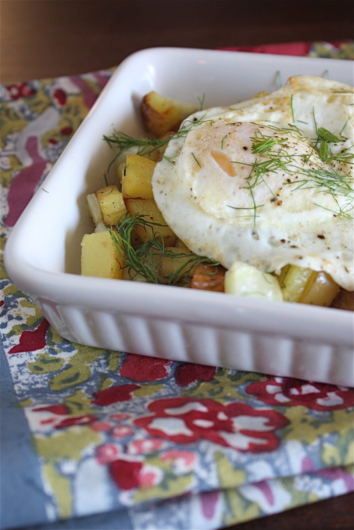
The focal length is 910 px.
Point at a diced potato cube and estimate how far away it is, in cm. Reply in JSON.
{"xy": [164, 113], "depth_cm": 44.5}
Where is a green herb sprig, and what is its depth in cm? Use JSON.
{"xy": [151, 252], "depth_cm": 37.1}
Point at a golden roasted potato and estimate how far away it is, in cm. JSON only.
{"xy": [307, 286], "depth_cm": 33.7}
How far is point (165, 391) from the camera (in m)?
0.345
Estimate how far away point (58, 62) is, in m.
0.582
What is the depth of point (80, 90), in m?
0.518
